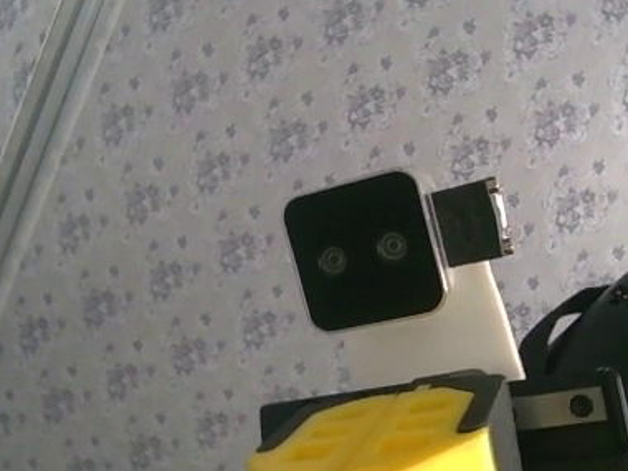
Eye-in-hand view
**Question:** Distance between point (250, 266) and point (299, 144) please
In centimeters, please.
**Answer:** 14.0 centimetres

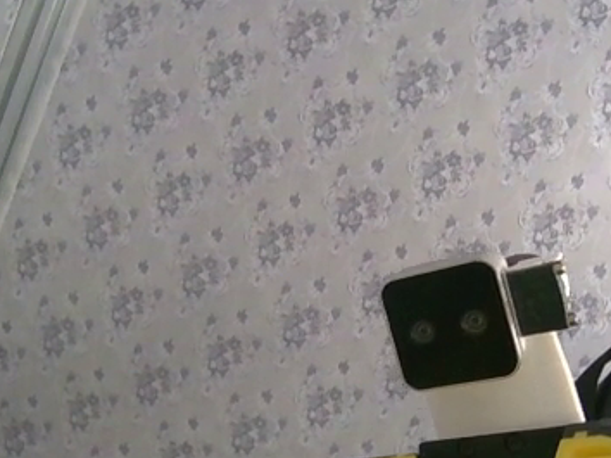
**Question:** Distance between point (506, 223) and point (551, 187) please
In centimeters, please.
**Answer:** 5.2 centimetres

